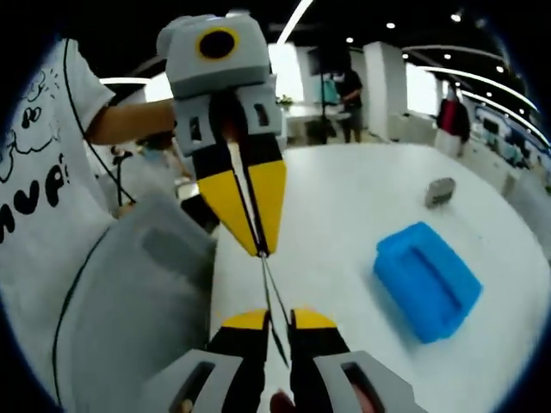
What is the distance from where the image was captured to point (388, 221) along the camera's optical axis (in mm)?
331

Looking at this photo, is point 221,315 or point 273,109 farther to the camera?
point 221,315

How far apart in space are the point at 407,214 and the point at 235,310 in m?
0.394

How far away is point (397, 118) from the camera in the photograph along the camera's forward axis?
2.818 metres

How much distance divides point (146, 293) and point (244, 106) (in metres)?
0.257

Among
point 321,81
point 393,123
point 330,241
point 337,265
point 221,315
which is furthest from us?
point 393,123

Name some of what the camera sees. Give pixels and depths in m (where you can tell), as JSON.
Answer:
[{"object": "tweezers", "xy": [267, 287]}, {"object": "table", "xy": [343, 216], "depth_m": 0.361}]

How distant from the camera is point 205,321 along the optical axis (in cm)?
23.9

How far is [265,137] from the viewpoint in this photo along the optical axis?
100 millimetres

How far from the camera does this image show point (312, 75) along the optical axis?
1533 millimetres

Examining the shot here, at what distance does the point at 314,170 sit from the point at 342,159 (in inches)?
5.87

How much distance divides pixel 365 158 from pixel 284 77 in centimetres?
413.0

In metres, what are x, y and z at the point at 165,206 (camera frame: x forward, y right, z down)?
(0.271, -0.193, -0.023)

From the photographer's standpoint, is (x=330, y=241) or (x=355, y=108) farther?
(x=355, y=108)

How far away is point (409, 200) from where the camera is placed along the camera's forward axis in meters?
0.376

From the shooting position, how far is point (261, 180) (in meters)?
0.095

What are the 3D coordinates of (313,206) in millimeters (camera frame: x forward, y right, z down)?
(401, 79, -30)

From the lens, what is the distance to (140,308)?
0.563 feet
